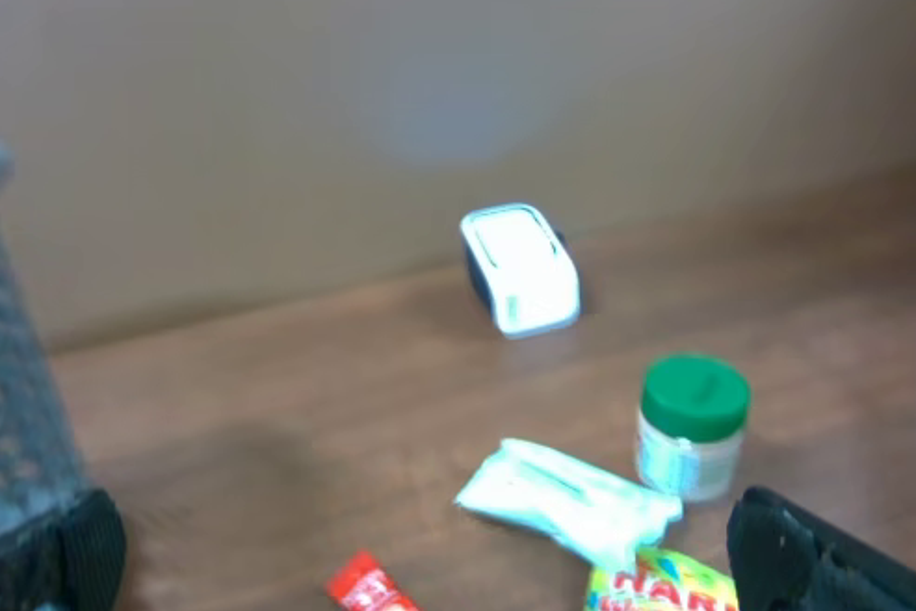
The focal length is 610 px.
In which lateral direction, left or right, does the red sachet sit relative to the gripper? left
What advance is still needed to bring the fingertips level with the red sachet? approx. 19 cm
